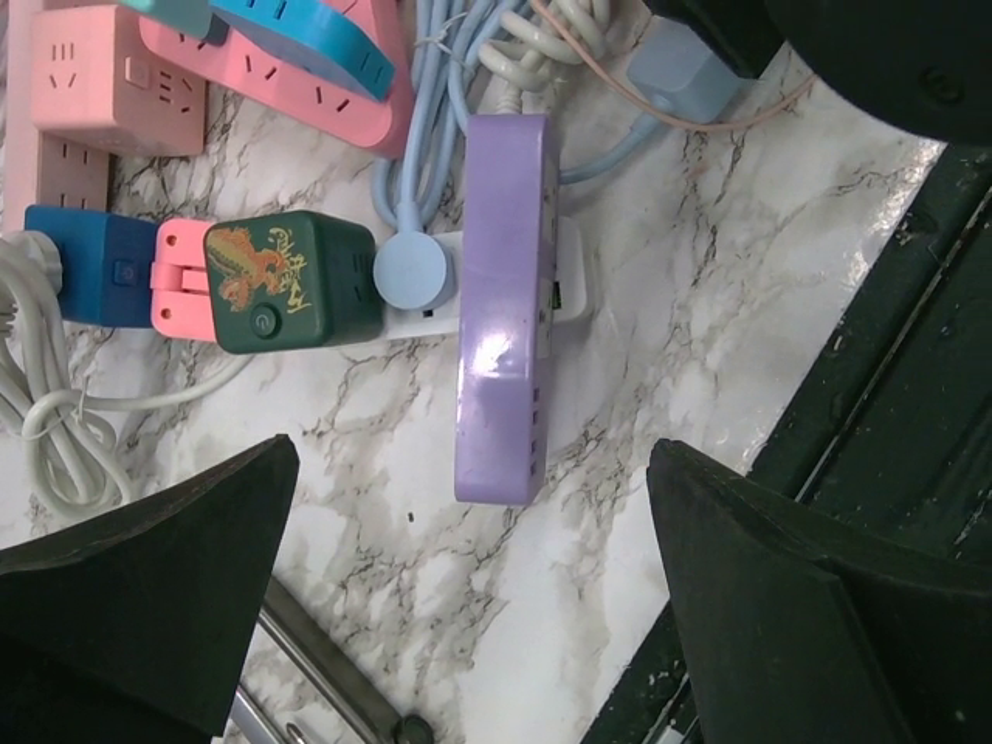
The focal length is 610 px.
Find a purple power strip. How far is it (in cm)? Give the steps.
Position in the image: (512, 154)
Opposite edges: (499, 503), (514, 116)
Size in the image = sqrt((514 - 499)^2 + (503 - 116)^2) = 387 px
Real size ≈ 15.3 cm
Distance from the camera = focal length * real size / size in the image = 610 * 15.3 / 387 = 24.1 cm
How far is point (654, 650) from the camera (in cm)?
31.5
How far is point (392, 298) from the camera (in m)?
0.283
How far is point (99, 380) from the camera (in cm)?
39.0
